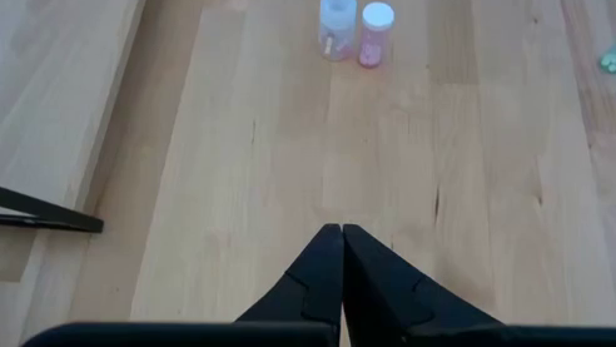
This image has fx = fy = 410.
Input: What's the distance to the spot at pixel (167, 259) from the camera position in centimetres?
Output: 32.8 centimetres
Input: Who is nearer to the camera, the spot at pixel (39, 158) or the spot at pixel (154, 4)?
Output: the spot at pixel (39, 158)
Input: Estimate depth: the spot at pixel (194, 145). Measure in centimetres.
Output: 36.7 centimetres
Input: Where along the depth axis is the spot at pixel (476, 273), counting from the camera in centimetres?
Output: 32.4 centimetres
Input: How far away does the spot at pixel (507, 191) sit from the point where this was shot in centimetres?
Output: 35.1 centimetres
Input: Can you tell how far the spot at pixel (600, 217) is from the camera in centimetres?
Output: 34.2 centimetres
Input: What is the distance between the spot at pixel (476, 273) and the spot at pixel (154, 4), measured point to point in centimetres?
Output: 41.0 centimetres
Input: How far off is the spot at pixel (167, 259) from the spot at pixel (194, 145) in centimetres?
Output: 10.4 centimetres
